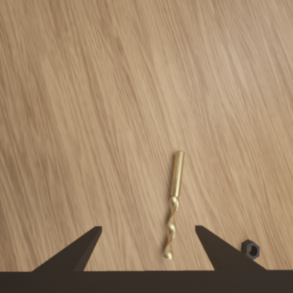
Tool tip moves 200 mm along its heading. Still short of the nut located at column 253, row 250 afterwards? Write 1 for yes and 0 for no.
0
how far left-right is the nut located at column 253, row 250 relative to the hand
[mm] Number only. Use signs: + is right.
137
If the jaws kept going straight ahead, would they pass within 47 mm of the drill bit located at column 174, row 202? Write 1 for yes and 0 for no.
1
